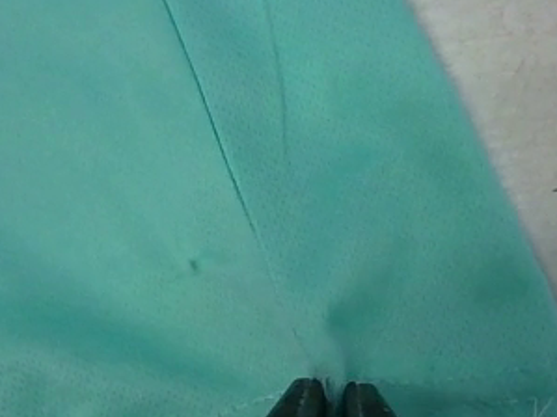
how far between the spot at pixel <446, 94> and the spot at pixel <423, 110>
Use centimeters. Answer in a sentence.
As the crow flies, the spot at pixel <446, 94> to the spot at pixel <423, 110> is 0.6 cm.

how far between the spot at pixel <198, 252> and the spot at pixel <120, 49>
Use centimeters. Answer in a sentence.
As the crow flies, the spot at pixel <198, 252> to the spot at pixel <120, 49> is 5.0 cm.

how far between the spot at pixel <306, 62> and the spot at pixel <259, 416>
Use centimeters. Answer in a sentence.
As the crow flies, the spot at pixel <306, 62> to the spot at pixel <259, 416> is 7.8 cm.

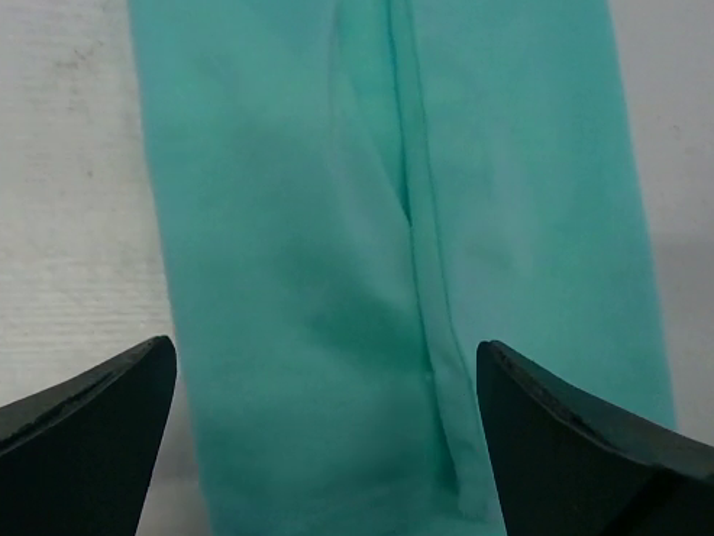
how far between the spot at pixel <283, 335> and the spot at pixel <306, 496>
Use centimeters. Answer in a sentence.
As the crow flies, the spot at pixel <283, 335> to the spot at pixel <306, 496> is 5.9 cm.

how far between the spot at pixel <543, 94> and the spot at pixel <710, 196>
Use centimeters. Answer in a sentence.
As the crow flies, the spot at pixel <543, 94> to the spot at pixel <710, 196> is 10.3 cm.

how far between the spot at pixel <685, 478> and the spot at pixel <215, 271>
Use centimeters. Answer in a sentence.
As the crow flies, the spot at pixel <685, 478> to the spot at pixel <215, 271> is 17.6 cm.

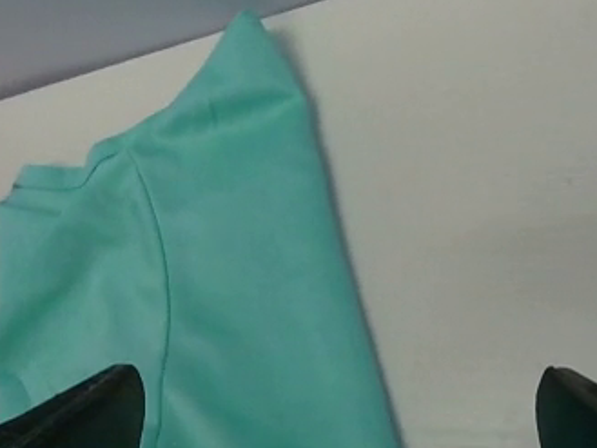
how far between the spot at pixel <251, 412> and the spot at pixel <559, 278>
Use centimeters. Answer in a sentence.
As the crow flies, the spot at pixel <251, 412> to the spot at pixel <559, 278> is 13.8 cm.

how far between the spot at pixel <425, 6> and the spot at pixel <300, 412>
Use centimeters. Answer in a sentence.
As the crow flies, the spot at pixel <425, 6> to the spot at pixel <300, 412> is 18.4 cm.

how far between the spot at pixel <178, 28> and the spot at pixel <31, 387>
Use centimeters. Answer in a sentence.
As the crow flies, the spot at pixel <178, 28> to the spot at pixel <31, 387> is 21.3 cm.

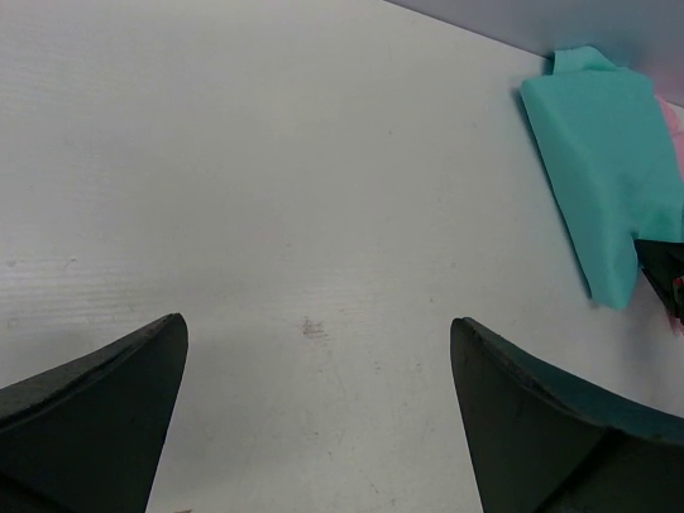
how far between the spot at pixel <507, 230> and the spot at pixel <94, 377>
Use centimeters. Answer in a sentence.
As the crow flies, the spot at pixel <507, 230> to the spot at pixel <94, 377> is 40.5 cm.

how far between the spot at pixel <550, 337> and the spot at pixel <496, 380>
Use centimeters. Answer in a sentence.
As the crow flies, the spot at pixel <550, 337> to the spot at pixel <496, 380> is 39.1 cm.

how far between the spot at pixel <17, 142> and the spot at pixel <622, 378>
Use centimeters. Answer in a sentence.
As the crow flies, the spot at pixel <17, 142> to the spot at pixel <622, 378> is 56.2 cm.

